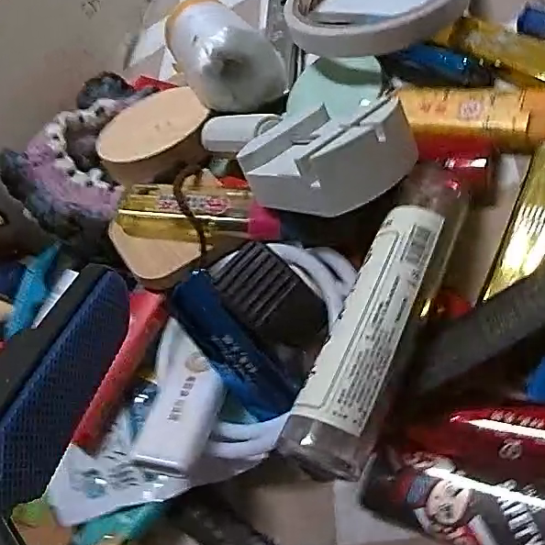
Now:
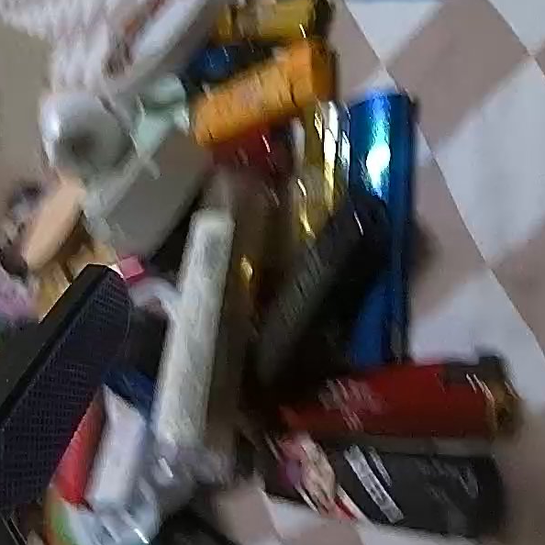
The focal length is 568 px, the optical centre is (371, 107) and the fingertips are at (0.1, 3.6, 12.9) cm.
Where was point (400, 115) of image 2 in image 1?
out of view
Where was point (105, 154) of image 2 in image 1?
[250, 89]
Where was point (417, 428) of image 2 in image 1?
out of view
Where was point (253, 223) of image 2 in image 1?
[452, 232]
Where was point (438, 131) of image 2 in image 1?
out of view
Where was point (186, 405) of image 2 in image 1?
[354, 392]
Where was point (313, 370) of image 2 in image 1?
[472, 392]
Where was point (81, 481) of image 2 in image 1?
[97, 423]
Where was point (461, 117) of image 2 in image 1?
out of view
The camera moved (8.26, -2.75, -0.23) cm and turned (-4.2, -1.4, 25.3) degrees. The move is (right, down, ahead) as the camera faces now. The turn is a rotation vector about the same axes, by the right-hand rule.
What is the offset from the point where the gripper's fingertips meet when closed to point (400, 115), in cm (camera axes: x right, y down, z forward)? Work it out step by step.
Same point in image 1: out of view, so can't triangulate
Estimated depth ≈ 16.7 cm
Right of the camera = (x - centre x) · depth / focal length = (400 - 371) · 16.7 / 568 = 0.9 cm
Down from the camera = (y - centre y) · depth / focal length = (115 - 107) · 16.7 / 568 = 0.2 cm
Offset = (right, down, depth) - fingertips = (0.9, 0.2, 16.7) - (0.1, 3.6, 12.9) = (0.8, -3.4, 3.8) cm
Would closing now pinch that exact spot? no
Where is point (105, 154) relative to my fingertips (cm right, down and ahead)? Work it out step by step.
Same point in image 1: (250, 89)
Lens distortion: too large to triangulate
Estimated depth ≈ 26.4 cm
Right of the camera ≈ -13.4 cm
Down from the camera ≈ 2.4 cm
Offset = (right, down, depth) - fingertips = (-13.4, 2.4, 26.4) - (0.1, 3.6, 12.9) = (-13.5, -1.2, 13.5) cm
Would closing now pinch that exact spot? no
